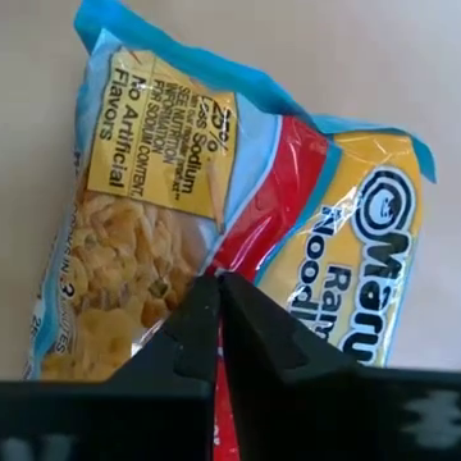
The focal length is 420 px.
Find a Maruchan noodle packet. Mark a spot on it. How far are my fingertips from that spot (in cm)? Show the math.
Where the fingertips would meet: at (214, 302), depth ≈ 10.9 cm
Maruchan noodle packet: at (242, 185), depth ≈ 10.7 cm
Forward = object depth − fingertip depth = 10.7 − 10.9 = -0.2 cm
Right of the fingertips ≈ 0.7 cm
Down from the fingertips ≈ -3.0 cm
Total distance = √(forward² + right² + down²) = √((-0.2)² + 0.7² + (-3.0)²) = 3.1 cm
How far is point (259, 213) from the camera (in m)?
0.109
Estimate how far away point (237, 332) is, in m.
0.081
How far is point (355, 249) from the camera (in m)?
0.116
